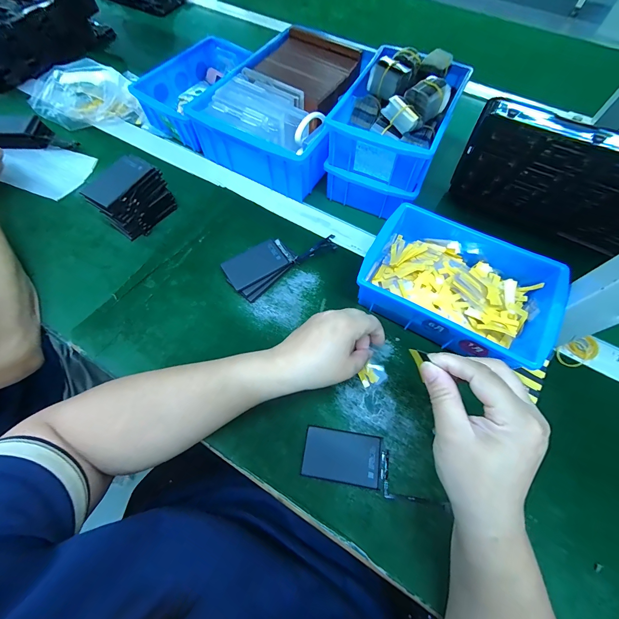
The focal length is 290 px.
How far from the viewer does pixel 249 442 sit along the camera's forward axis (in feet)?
1.004

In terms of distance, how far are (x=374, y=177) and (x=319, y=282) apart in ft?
0.512

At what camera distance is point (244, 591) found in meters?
0.205

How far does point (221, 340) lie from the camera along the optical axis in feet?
1.158

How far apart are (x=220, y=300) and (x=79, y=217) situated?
0.260m

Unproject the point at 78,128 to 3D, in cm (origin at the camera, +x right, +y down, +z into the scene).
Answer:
(-41.2, -32.2, 52.2)

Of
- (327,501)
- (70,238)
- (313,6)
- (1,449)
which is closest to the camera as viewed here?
(1,449)

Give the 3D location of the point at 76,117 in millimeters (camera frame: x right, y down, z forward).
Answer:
(-408, -336, 513)

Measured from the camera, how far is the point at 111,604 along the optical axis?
0.546ft

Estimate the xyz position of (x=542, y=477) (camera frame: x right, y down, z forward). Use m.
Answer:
(0.236, 0.171, 0.297)

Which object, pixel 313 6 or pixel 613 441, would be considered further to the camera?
pixel 313 6

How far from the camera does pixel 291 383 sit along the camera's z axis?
0.889 feet

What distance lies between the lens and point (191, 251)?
408 mm

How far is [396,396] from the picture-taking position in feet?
1.077

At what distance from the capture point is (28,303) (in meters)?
0.351

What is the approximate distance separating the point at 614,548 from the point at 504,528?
0.695ft

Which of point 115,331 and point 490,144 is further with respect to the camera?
point 115,331

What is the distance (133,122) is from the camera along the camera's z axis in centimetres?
53.8

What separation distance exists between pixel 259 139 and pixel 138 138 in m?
0.279

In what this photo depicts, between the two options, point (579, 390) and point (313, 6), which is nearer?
point (579, 390)

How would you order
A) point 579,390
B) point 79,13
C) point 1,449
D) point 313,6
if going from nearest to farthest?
point 1,449, point 579,390, point 79,13, point 313,6

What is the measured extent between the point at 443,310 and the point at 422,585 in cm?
26.3
